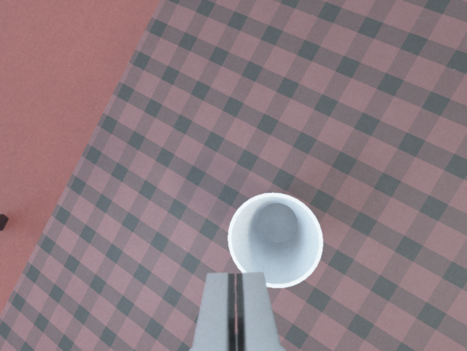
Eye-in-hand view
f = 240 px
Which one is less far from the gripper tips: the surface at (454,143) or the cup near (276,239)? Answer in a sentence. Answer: In the comparison of the surface at (454,143) and the cup near (276,239), the gripper's nearest is the cup near (276,239).
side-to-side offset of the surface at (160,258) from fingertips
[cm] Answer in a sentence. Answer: Seen from the wrist camera, the surface at (160,258) is offset from the fingertips by 10.1 cm left.
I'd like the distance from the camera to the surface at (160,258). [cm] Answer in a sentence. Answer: Judging by eye, the surface at (160,258) is 33.8 cm from the camera.
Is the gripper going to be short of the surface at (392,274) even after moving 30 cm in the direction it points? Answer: No
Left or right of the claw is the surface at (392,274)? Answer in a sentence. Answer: Relative to the gripper, the surface at (392,274) is on the right.
